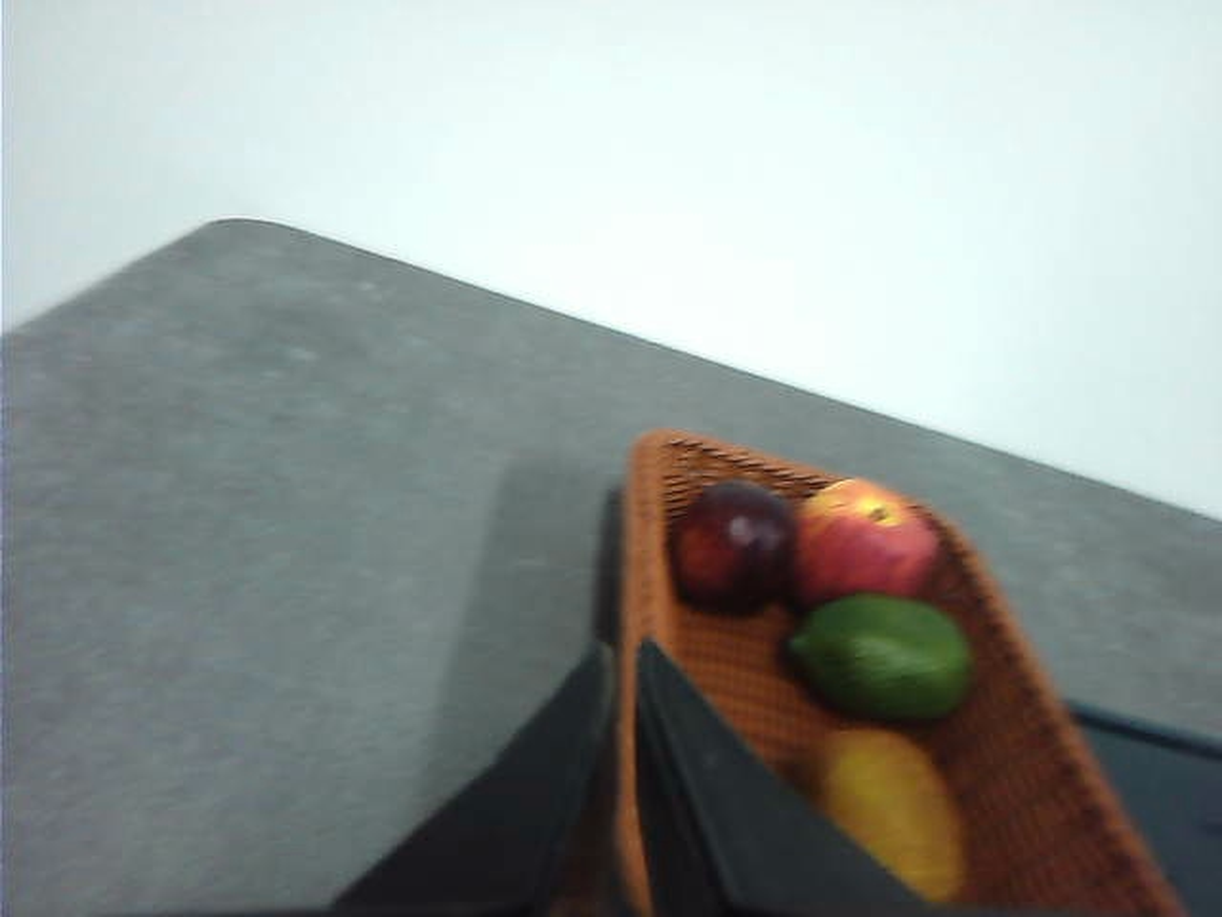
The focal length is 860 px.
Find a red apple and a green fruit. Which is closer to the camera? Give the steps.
Red apple: pixel (863, 541), depth ≈ 41.6 cm
Green fruit: pixel (884, 656), depth ≈ 37.5 cm
Compare the depths: 37.5 < 41.6
Closer: green fruit
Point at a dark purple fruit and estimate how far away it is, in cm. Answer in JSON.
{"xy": [730, 547], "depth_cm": 40.6}
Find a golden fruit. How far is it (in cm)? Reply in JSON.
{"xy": [888, 812], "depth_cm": 29.6}
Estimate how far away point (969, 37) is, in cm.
63.0
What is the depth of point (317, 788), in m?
0.290
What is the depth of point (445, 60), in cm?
63.2
